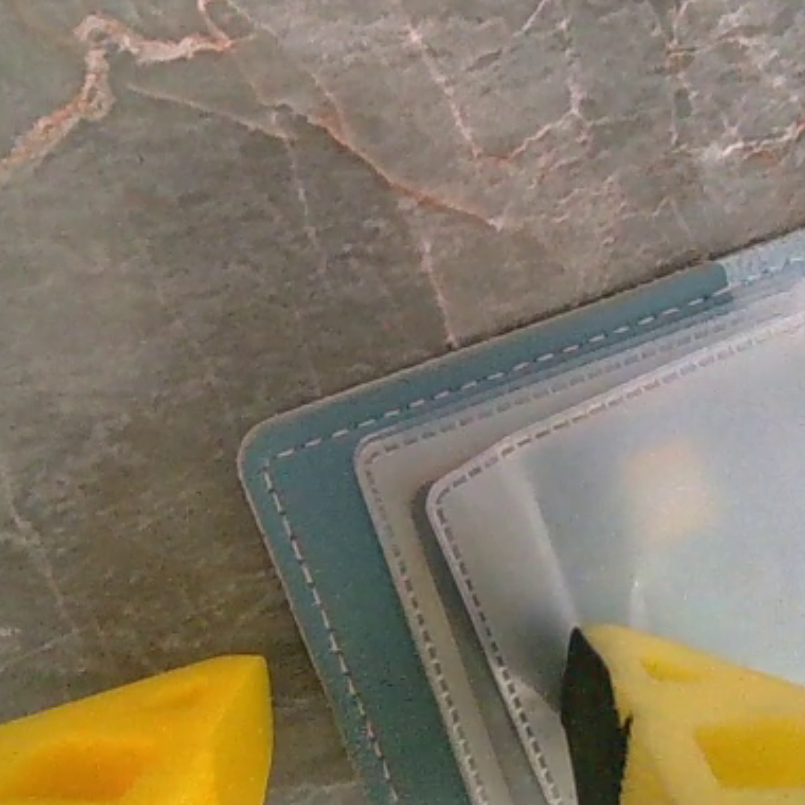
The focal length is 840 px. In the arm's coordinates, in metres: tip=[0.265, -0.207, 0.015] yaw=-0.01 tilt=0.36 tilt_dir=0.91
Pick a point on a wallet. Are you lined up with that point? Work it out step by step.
Wallet: pixel (791, 458)
Where the gripper would land: (411, 657)
Offset right in the picture ≈ 0.045 m
Offset up in the picture ≈ 0.021 m
Picture right, in the arm's axes = (cos(yaw), sin(yaw)) = (cos(-0.01), sin(-0.01)) = (1.000, -0.010)
Picture up, in the arm's axes = (-sin(yaw), cos(yaw)) = (0.010, 1.000)
Move = offset right × picture right + offset up × picture up = 0.045 × (1.000, -0.010) + 0.021 × (0.010, 1.000) = (0.045, 0.021) m
Goal = tip + move = (0.265, -0.207) + (0.045, 0.021) = (0.310, -0.186) m
Distance to move = √(0.045² + 0.021²) = 0.050 m
Lined up (within 0.02 m)? 0.050 ≥ 0.02, so no
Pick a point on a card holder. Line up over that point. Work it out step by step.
Card holder: pixel (740, 505)
Where the gripper would land: (411, 657)
Offset right in the picture ≈ 0.039 m
Offset up in the picture ≈ 0.016 m
Picture right, in the arm's axes = (cos(yaw), sin(yaw)) = (cos(-0.01), sin(-0.01)) = (1.000, -0.010)
Picture up, in the arm's axes = (-sin(yaw), cos(yaw)) = (0.010, 1.000)
Move = offset right × picture right + offset up × picture up = 0.039 × (1.000, -0.010) + 0.016 × (0.010, 1.000) = (0.039, 0.016) m
Goal = tip + move = (0.265, -0.207) + (0.039, 0.016) = (0.304, -0.191) m
Distance to move = √(0.039² + 0.016²) = 0.042 m
Lined up before the move (within 0.02 m)? 0.042 ≥ 0.02, so no
